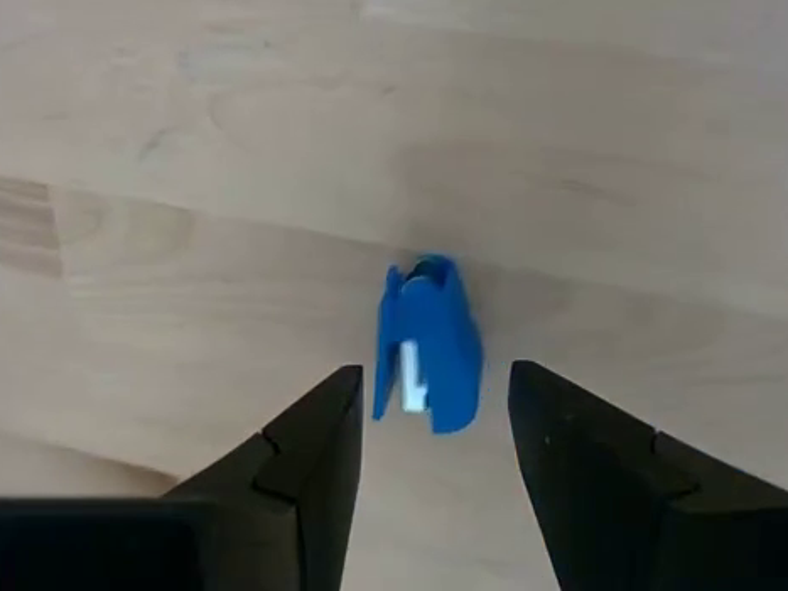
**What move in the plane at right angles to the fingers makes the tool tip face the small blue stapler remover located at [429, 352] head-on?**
0.000 metres left; 0.002 metres up

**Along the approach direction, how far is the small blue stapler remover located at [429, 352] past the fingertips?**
~0.009 metres

